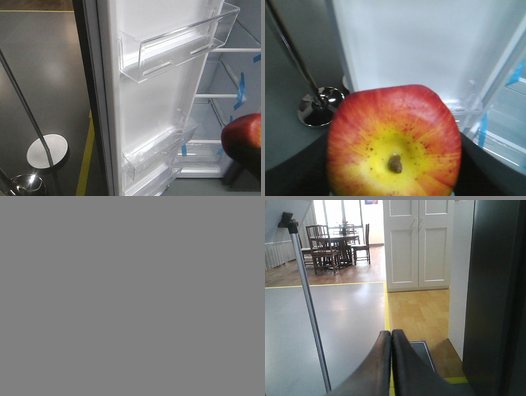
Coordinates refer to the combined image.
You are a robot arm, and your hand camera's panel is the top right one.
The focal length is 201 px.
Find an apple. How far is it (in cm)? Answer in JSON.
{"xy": [394, 143], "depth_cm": 8.8}
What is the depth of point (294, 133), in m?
1.286
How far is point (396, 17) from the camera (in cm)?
35.4
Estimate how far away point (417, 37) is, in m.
0.389
